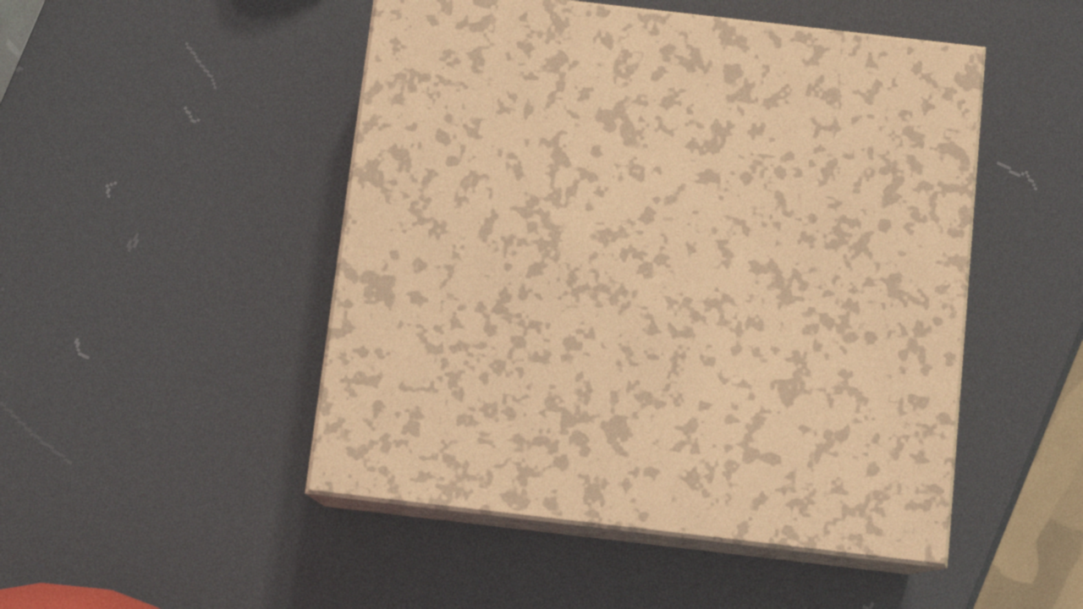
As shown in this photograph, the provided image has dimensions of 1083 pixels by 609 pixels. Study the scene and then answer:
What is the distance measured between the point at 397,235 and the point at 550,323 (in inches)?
1.37

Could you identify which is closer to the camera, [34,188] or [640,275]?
[640,275]

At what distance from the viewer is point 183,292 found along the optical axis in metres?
0.39

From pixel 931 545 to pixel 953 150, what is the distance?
7.8cm

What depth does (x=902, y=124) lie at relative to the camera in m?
0.36

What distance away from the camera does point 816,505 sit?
13.66 inches

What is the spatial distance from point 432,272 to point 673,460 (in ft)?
0.19

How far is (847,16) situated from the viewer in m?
0.40

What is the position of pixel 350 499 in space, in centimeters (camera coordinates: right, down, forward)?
(-3.7, 3.7, 34.9)

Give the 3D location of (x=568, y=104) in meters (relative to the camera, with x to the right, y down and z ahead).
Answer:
(0.005, -0.040, 0.361)

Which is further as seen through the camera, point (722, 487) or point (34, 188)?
point (34, 188)

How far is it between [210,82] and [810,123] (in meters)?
0.13

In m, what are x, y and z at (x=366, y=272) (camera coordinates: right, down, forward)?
(-0.034, -0.006, 0.354)

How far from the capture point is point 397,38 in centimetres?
36.3

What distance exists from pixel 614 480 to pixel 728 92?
81 millimetres

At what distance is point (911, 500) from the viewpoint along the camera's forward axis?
0.35 m

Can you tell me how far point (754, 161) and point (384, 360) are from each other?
0.08 meters

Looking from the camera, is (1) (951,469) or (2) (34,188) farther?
(2) (34,188)

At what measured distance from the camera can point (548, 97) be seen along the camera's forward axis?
36.1cm

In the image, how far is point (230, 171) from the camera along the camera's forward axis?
395 millimetres

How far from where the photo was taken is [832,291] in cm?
35.4
